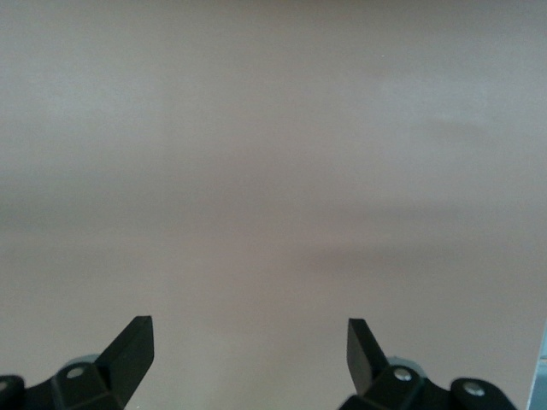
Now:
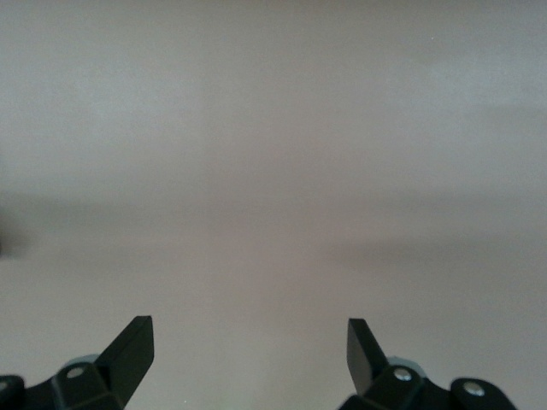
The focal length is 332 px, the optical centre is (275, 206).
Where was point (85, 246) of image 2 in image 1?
[34, 246]
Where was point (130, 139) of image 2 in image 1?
[86, 137]
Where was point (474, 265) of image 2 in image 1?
[419, 267]
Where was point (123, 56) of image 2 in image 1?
[81, 53]
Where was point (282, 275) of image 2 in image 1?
[239, 276]
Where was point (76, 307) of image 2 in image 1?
[21, 310]
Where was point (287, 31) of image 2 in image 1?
[248, 39]
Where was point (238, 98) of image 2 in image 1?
[199, 101]
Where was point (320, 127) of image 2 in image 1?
[278, 133]
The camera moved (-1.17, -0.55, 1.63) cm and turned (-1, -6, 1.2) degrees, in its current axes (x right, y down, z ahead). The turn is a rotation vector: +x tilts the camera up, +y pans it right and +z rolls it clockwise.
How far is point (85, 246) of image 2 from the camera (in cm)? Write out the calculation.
In image 1: (34, 246)
Lens distortion: small
With the camera's turn undone = (34, 246) rotated by (1, 6, -1.2) degrees = (85, 242)
Shift in y = 242 − 246 = -4 px, too small to triangulate
Depth ≈ 58.2 cm
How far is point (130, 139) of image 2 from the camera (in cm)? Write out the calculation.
In image 1: (86, 137)
Lens distortion: small
With the camera's turn undone = (86, 137) rotated by (1, 6, -1.2) degrees = (128, 138)
Shift in x = 128 − 130 = -2 px, too small to triangulate
Depth ≈ 54.0 cm
